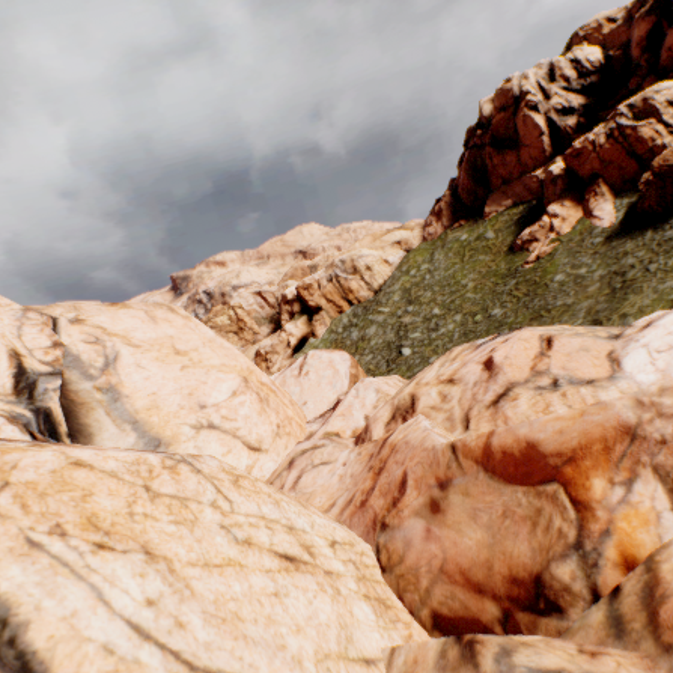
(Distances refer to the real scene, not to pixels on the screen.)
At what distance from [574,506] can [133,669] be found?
5635 millimetres

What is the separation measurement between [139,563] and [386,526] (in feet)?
16.5

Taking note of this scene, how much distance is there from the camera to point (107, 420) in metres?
12.7

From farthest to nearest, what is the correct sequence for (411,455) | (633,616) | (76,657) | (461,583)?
(411,455), (461,583), (633,616), (76,657)

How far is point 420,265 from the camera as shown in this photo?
177 feet

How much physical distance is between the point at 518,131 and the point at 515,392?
47.4m

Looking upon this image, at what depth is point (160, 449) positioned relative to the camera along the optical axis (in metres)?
12.9

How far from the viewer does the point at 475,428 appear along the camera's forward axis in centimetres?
1094

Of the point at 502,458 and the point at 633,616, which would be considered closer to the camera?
the point at 633,616

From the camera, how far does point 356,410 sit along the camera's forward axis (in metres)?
16.5

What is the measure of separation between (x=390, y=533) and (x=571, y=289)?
29167mm

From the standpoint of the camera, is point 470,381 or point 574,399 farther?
point 470,381

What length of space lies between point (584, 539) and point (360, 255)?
2098 inches

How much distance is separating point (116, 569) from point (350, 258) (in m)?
54.3

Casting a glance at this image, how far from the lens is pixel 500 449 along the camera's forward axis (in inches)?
303

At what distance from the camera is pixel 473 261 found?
47.9 meters

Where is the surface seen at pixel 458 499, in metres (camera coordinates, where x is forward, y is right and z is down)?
(7.96, 2.07, 2.77)

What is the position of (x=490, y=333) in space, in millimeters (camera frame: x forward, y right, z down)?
(36332, 11494, -108)

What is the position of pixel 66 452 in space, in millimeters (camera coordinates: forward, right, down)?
(6681, -3832, 1661)

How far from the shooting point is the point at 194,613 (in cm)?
505

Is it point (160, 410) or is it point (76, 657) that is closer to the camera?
point (76, 657)

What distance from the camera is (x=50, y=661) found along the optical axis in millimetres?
3589

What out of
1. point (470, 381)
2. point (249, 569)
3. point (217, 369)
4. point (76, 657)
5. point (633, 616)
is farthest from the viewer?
point (217, 369)
